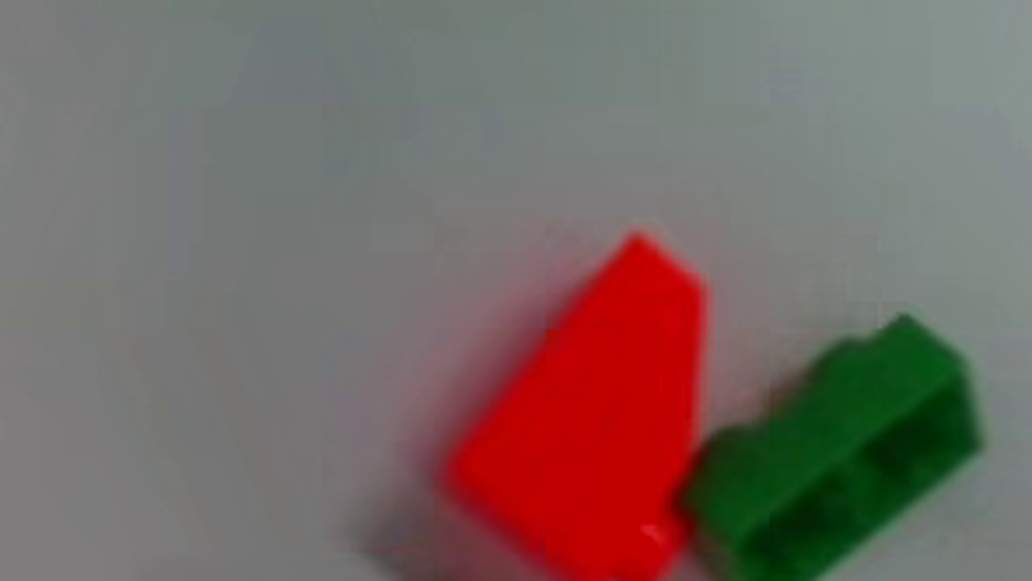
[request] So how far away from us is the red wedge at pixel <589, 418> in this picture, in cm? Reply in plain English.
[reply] The depth of the red wedge at pixel <589, 418> is 20.9 centimetres.
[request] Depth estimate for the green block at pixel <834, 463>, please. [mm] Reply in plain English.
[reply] The green block at pixel <834, 463> has a depth from the camera of 209 millimetres.
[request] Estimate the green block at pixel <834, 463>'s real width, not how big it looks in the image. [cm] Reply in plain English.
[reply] The real-world width of the green block at pixel <834, 463> is close to 1.7 centimetres.
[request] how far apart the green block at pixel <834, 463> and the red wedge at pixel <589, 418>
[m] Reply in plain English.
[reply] The 3D distance between the green block at pixel <834, 463> and the red wedge at pixel <589, 418> comes to 0.024 metres.
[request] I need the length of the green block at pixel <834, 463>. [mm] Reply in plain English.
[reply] The real-world length of the green block at pixel <834, 463> comes to approximately 32 millimetres.
